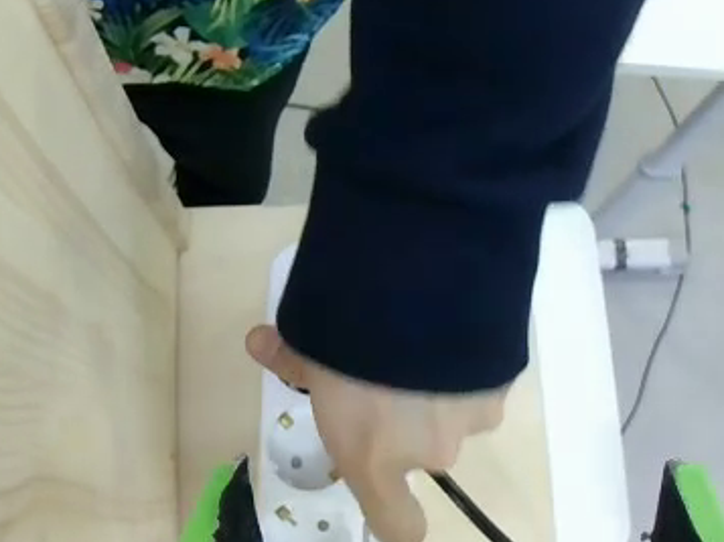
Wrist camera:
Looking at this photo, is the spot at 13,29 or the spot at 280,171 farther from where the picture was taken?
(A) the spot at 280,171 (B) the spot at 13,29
A

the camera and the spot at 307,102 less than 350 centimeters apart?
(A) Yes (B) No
A

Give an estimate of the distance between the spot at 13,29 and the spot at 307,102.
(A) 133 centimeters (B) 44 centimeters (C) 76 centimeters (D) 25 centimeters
A

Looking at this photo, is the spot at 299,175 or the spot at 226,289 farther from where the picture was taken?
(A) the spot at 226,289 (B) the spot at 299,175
B

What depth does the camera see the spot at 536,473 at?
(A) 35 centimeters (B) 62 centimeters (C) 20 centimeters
A

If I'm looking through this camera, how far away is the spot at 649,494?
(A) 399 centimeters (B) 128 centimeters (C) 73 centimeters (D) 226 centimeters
B

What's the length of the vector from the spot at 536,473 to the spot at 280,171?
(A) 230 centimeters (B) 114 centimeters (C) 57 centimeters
B

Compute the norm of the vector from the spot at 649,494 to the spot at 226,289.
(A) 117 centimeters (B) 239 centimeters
A

